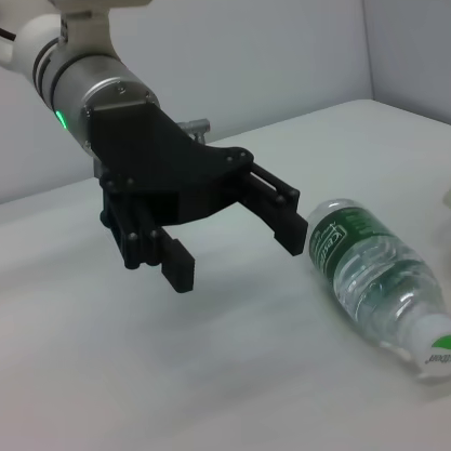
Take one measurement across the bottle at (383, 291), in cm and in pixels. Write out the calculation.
Actual size ≈ 6.0 cm
Edges: (348, 315), (426, 264)
Size in pixels = √((426 - 348)² + (315 - 264)²) = 93 px
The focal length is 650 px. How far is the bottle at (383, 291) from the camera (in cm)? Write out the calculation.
Depth = focal length × actual size / size in pixels = 650 × 6.0 / 93 = 41.9 cm
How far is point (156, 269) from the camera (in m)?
0.59
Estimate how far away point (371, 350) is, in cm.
42.7
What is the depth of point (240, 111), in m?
0.93
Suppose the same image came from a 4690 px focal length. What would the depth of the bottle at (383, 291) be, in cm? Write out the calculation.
Depth = focal length × actual size / size in pixels = 4690 × 6.0 / 93 = 302.6 cm
